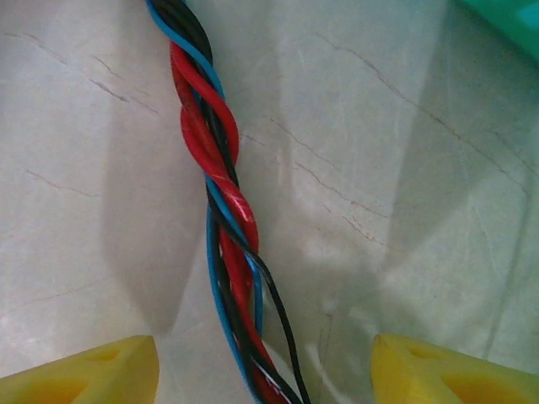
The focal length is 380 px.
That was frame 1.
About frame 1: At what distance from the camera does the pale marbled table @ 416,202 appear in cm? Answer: 10.3cm.
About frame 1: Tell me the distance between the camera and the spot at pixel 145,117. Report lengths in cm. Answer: 9.3cm.
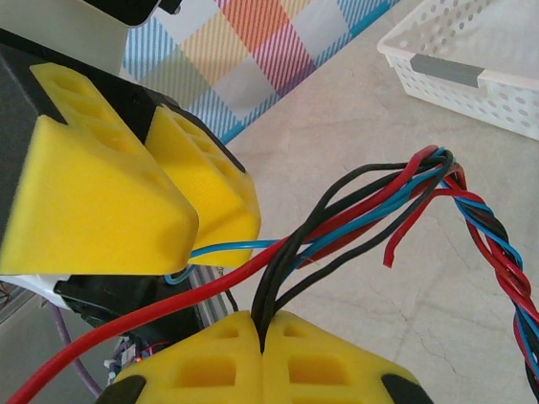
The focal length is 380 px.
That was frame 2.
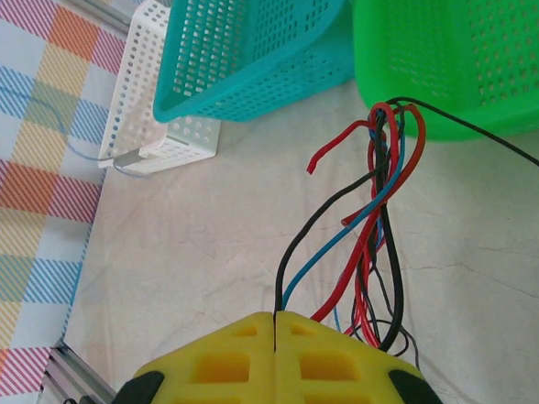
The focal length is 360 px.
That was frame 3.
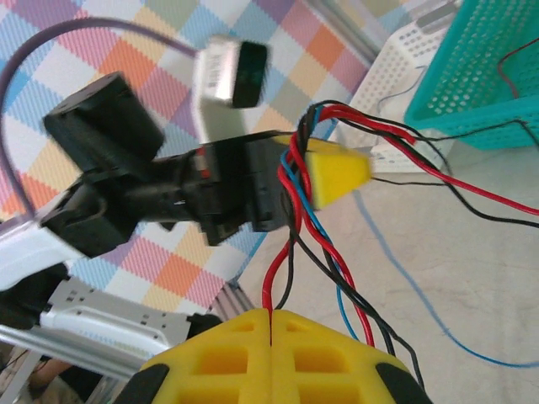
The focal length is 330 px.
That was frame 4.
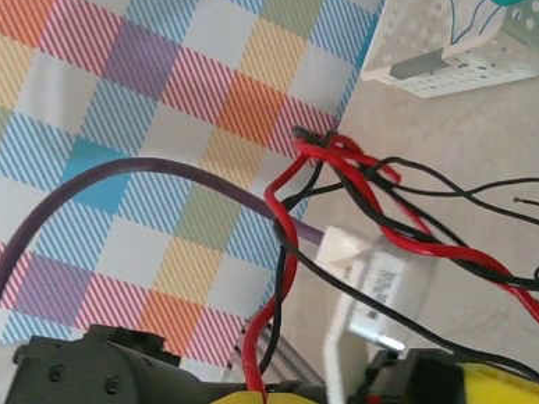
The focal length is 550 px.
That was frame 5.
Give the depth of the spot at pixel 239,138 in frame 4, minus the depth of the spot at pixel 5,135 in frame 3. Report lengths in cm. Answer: -46.8cm.
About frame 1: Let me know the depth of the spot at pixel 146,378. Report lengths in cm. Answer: 8.5cm.
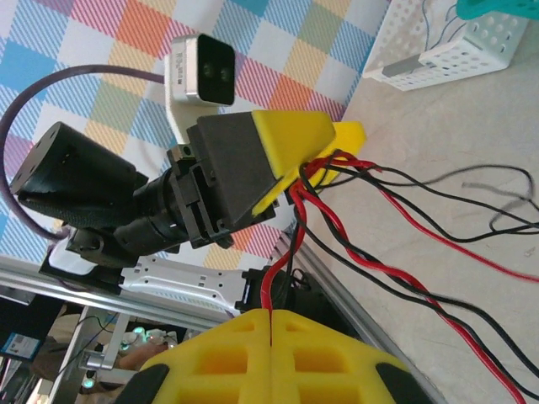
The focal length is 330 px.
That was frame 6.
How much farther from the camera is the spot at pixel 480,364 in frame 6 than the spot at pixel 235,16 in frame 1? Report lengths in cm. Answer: 20.8cm.
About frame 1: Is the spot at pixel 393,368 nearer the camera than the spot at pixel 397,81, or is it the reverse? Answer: The spot at pixel 393,368.
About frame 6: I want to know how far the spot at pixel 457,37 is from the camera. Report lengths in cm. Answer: 35.8cm.
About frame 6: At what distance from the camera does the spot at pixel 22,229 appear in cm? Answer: 72.4cm.
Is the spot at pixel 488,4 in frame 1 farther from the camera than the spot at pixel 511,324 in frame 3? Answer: No.
